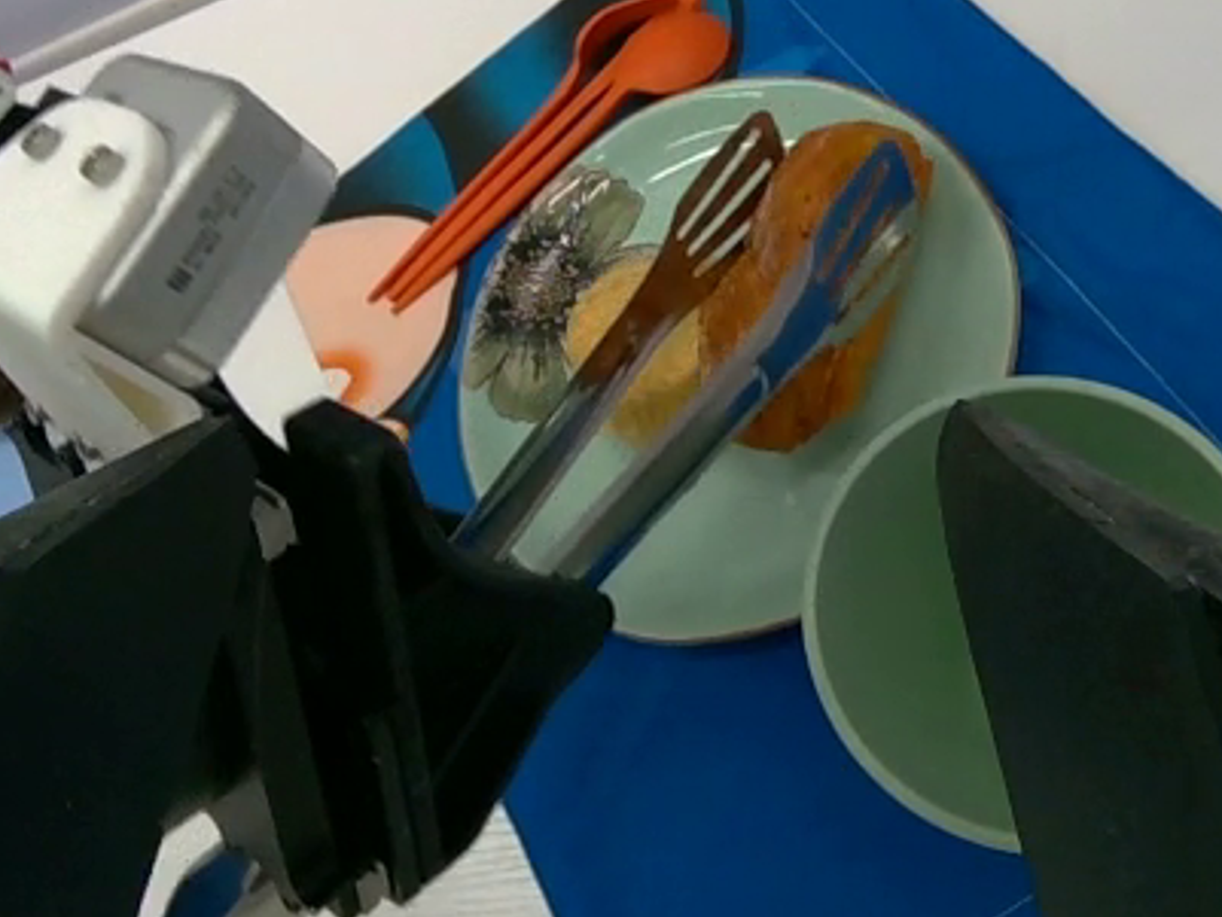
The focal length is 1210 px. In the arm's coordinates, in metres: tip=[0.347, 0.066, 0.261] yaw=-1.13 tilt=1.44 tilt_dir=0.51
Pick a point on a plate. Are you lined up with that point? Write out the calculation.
Plate: at (711, 574)
Going straight down, the gripper lands at: (899, 667)
Offset right in the image ≈ -0.080 m
Offset up in the image ≈ 0.057 m
Image right, in the arm's axes = (cos(yaw), sin(yaw)) = (cos(-1.13), sin(-1.13)) = (0.427, -0.904)
Image up, in the arm's axes = (-sin(yaw), cos(yaw)) = (0.904, 0.427)
Move = offset right × image right + offset up × image up = -0.080 × (0.427, -0.904) + 0.057 × (0.904, 0.427) = (0.017, 0.097) m
New position = tip + move = (0.347, 0.066) + (0.017, 0.097) = (0.364, 0.163) m
Length of the move = √(0.017² + 0.097²) = 0.098 m
Lined up (within 0.02 m)? 0.098 ≥ 0.02, so no
